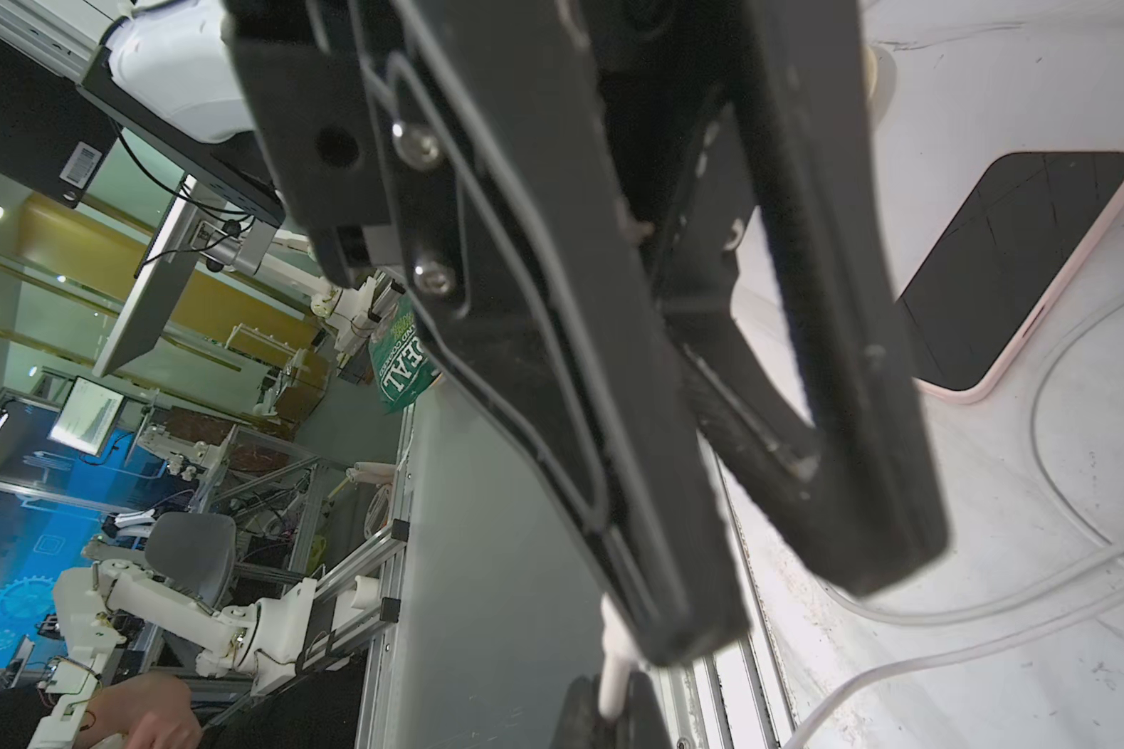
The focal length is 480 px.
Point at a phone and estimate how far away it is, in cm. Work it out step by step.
Pixel: (1033, 218)
Edge pixels: (952, 219), (1058, 295)
Span in pixels = √((1058 - 952)² + (295 - 219)²) = 130 px
True span ≈ 8.2 cm
Depth = focal length · true span / span in pixels = 480 · 8.2 / 130 = 30.3 cm
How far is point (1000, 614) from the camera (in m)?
0.237
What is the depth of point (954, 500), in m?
0.267
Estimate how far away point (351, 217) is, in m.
0.085
